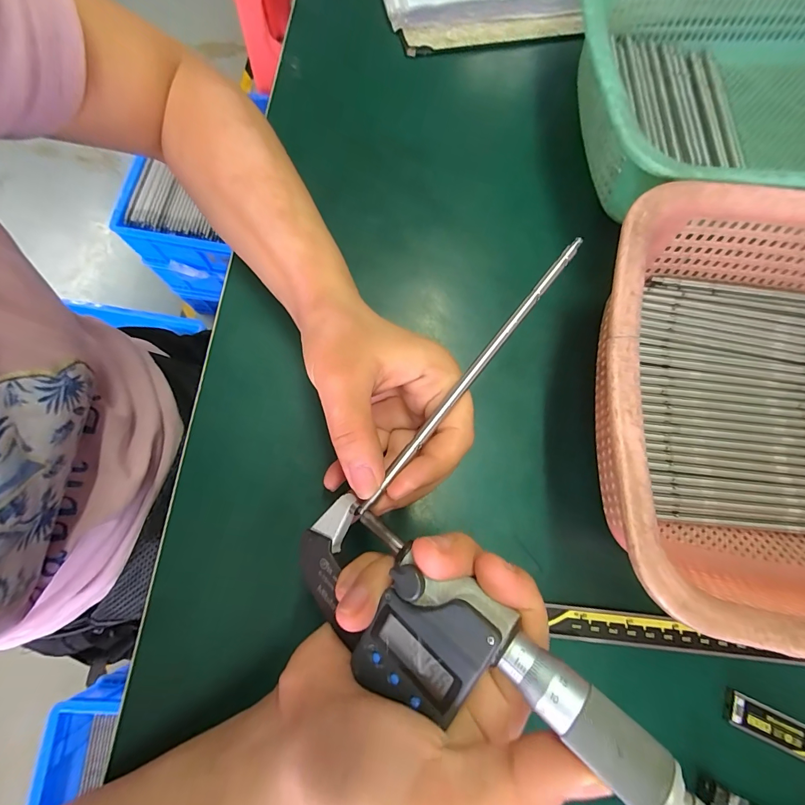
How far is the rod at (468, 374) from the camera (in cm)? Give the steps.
Edges: (582, 237), (358, 516)
Actual span ≈ 16.4 cm
Apparent span = sqrt((582 - 358)^2 + (516 - 237)^2) = 358 px
Focal length ≈ 380 px
Depth = focal length * actual span / apparent span = 380 * 16.4 / 358 = 17.4 cm
